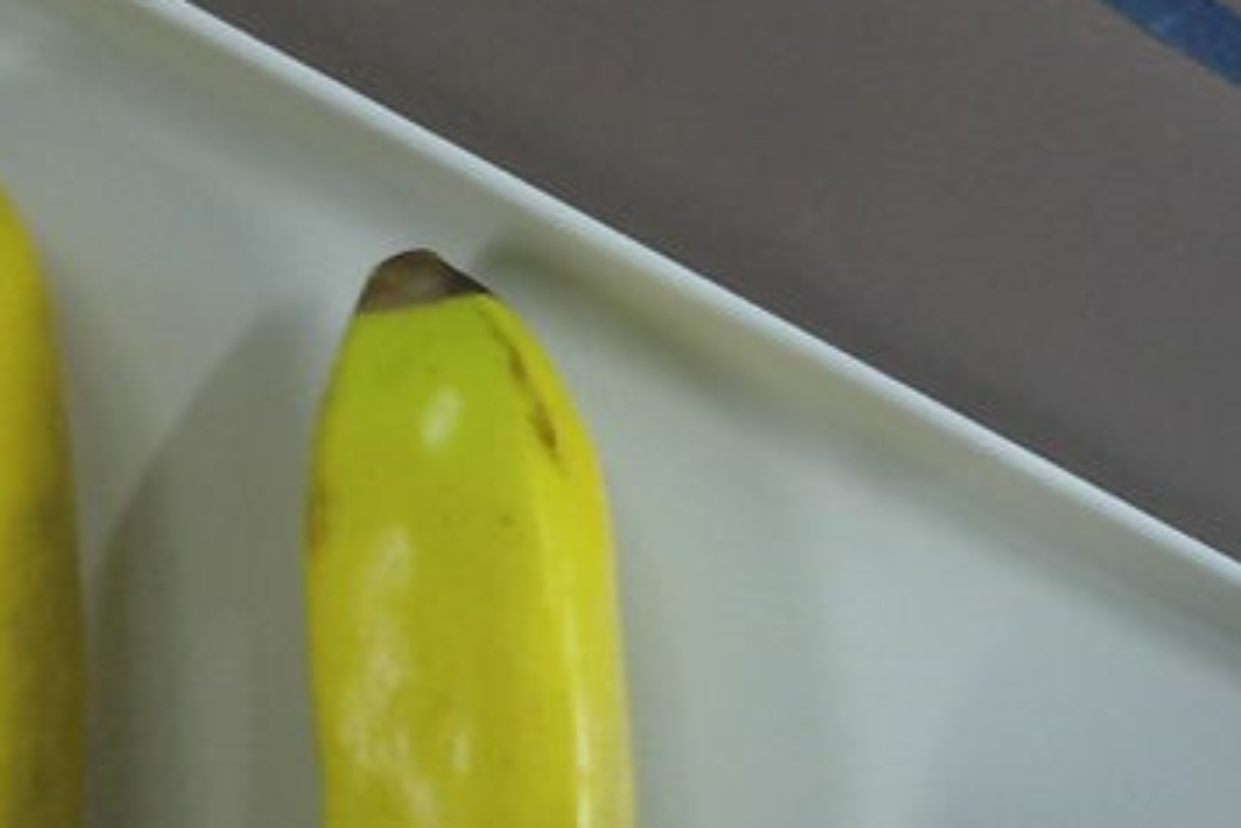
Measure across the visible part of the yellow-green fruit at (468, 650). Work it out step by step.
True size: about 3.4 cm
Edges: (311, 660), (621, 641)
Apparent size = sqrt((621 - 311)^2 + (660 - 641)^2) = 311 px
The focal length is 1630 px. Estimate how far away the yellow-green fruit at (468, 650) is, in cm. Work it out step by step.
Distance = focal length * true size / apparent size = 1630 * 3.4 / 311 = 17.8 cm
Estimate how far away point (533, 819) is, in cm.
17.8
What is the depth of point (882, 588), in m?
0.219
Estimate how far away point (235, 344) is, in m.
0.206
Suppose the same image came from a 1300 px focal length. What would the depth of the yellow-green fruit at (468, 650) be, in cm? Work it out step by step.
Distance = focal length * true size / apparent size = 1300 * 3.4 / 311 = 14.2 cm
